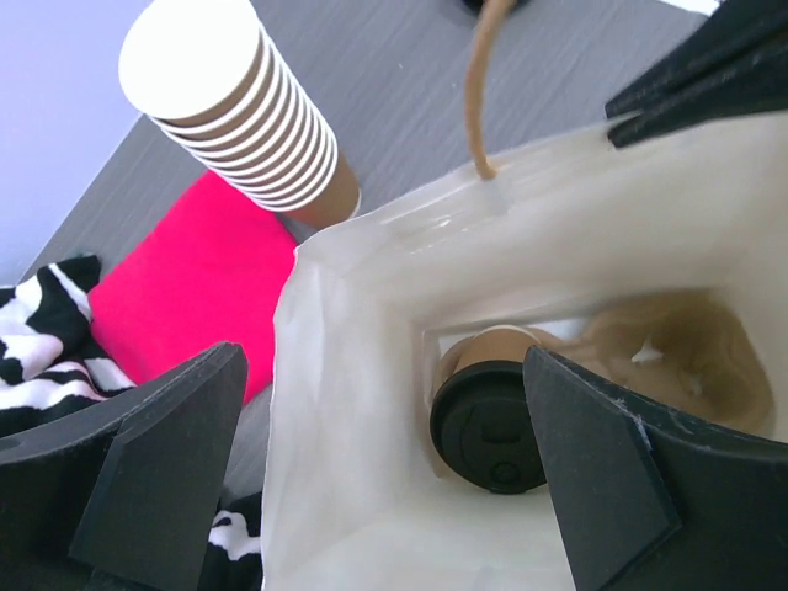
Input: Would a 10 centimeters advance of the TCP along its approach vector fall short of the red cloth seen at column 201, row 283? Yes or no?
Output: Yes
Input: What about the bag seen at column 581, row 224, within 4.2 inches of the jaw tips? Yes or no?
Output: No
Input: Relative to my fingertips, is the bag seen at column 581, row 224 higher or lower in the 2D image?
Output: Higher
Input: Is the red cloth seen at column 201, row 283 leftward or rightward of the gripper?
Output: Left
